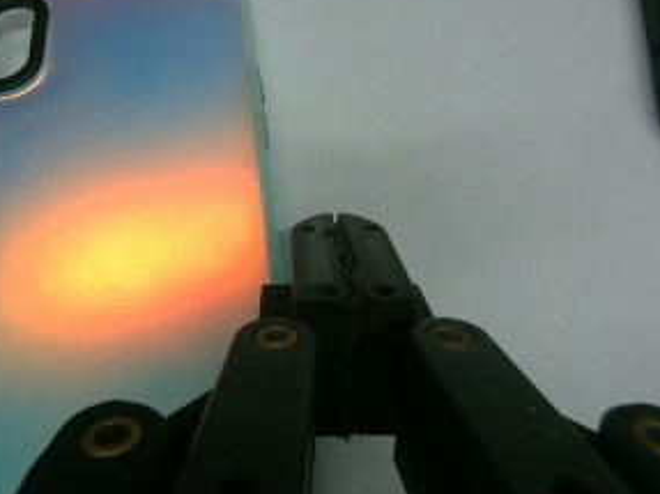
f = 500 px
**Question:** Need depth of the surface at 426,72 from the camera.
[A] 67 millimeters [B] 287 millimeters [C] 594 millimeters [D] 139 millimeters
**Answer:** [D]

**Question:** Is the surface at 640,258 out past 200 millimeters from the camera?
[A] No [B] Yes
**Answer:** [A]

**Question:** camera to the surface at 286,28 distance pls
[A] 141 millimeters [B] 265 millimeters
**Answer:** [A]

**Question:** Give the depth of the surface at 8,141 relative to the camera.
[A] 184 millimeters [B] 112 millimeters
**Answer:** [B]

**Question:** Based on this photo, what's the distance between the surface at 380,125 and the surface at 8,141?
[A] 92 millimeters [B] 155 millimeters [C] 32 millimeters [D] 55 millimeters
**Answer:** [A]

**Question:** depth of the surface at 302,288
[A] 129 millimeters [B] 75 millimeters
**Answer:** [B]

